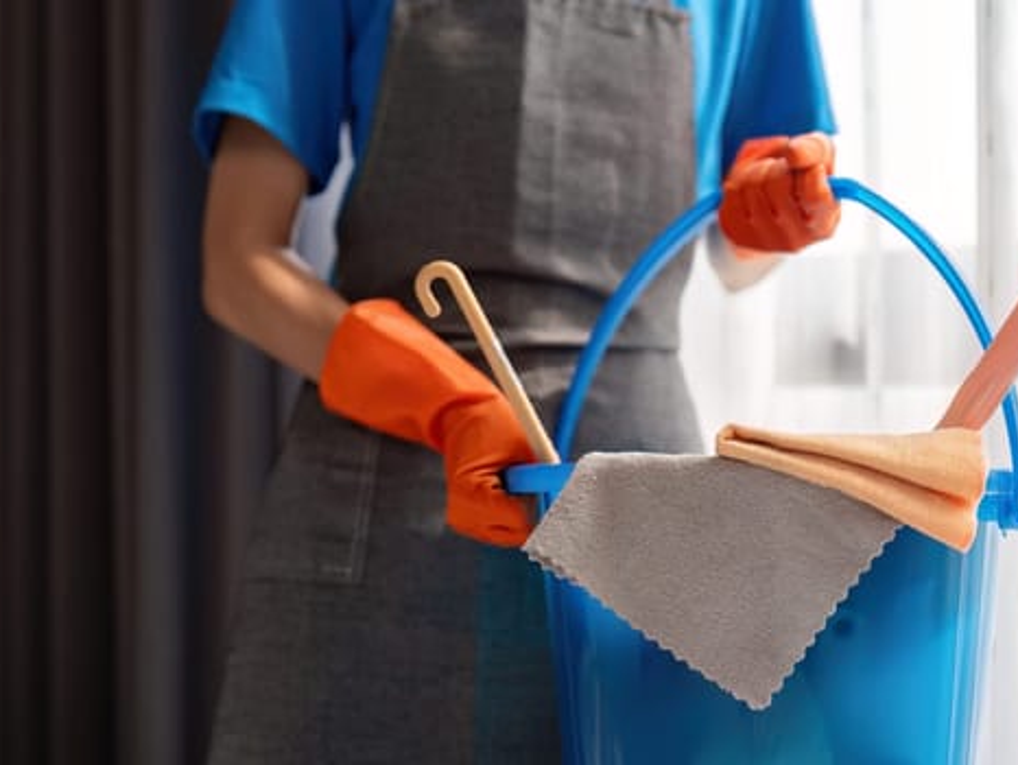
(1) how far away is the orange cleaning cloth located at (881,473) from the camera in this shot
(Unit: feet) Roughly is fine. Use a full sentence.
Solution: The range from the camera to the orange cleaning cloth located at (881,473) is 5 ft.
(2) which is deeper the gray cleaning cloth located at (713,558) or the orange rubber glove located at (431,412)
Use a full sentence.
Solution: In terms of distance to the camera, between the gray cleaning cloth located at (713,558) and the orange rubber glove located at (431,412) the larger belongs to the orange rubber glove.
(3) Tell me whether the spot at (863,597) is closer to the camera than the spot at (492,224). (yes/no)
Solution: Yes.
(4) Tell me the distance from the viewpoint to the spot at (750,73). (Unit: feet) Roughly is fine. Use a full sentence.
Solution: Measured from the camera, the spot at (750,73) is 7 ft away.
